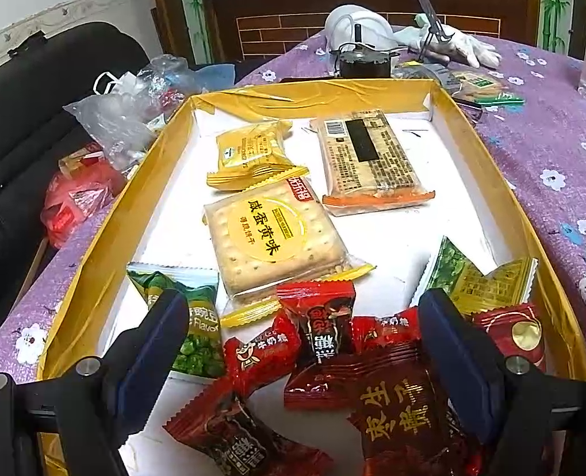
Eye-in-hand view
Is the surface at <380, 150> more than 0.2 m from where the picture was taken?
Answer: yep
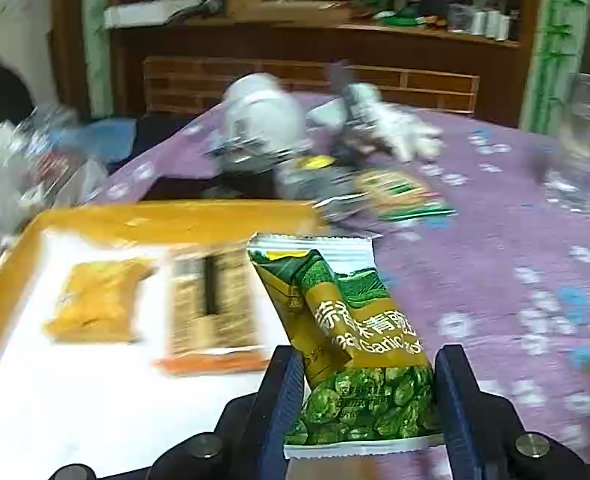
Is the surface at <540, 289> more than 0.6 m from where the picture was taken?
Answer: nope
